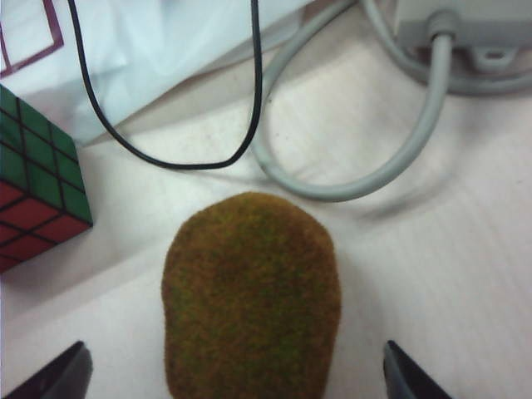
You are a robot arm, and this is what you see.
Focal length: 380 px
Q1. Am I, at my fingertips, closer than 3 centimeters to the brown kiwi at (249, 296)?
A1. yes

